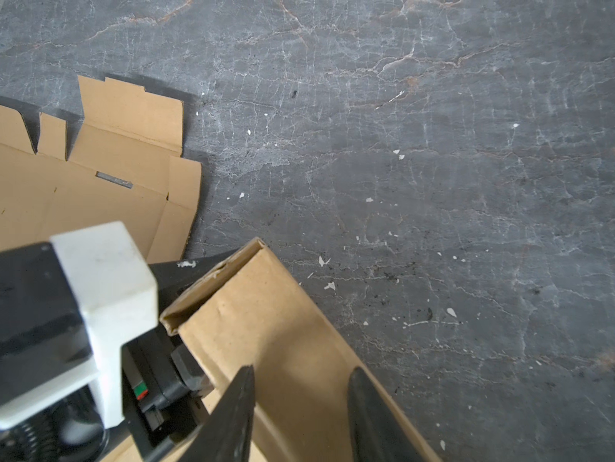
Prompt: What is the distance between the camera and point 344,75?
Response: Approx. 11.3 in

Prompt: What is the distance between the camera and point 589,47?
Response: Approx. 9.9 in

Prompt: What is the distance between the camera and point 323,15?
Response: Approx. 11.8 in

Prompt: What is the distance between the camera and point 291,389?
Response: Approx. 3.5 in

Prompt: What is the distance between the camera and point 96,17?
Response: Approx. 14.0 in

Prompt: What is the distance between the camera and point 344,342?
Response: Approx. 3.8 in

